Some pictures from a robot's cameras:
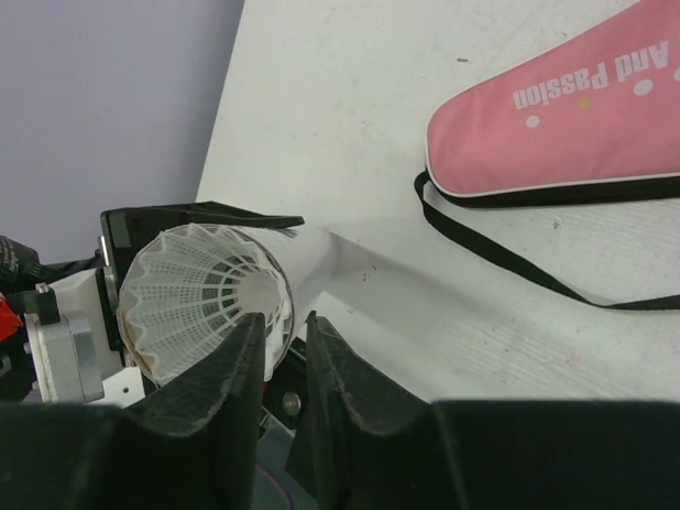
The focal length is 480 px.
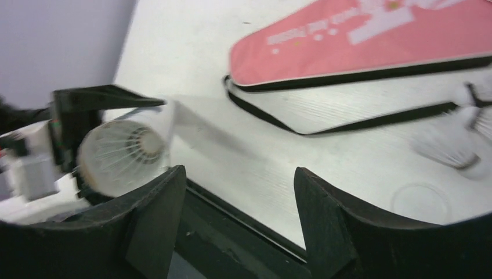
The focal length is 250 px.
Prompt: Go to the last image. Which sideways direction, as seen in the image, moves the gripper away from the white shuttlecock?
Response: left

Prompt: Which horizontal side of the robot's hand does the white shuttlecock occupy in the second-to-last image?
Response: left

